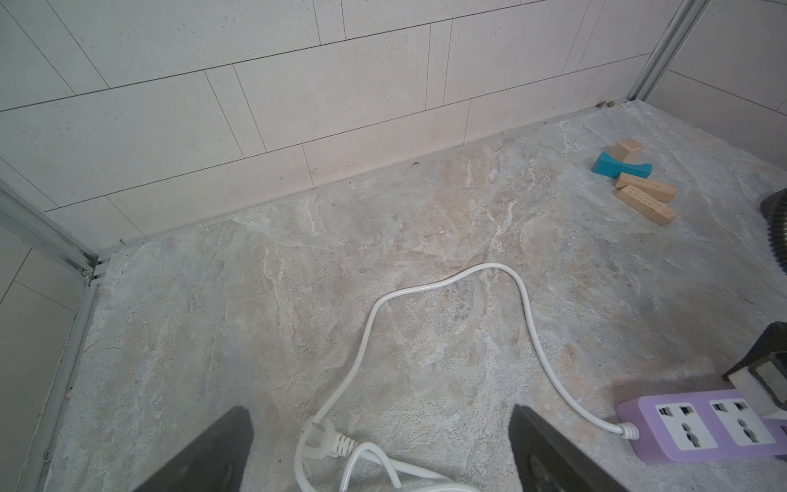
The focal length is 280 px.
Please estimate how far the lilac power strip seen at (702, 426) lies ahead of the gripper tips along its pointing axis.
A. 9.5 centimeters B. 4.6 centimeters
A

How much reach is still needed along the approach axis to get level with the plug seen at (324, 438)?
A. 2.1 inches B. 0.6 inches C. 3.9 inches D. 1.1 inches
C

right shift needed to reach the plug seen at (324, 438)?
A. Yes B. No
B

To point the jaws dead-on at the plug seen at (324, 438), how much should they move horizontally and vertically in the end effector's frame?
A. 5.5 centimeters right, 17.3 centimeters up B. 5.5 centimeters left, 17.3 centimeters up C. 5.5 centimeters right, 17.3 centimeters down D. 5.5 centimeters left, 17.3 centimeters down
D

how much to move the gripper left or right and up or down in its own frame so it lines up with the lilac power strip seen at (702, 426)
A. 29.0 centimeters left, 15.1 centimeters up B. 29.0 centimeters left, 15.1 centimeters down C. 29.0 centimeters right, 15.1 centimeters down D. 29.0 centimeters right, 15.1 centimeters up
C

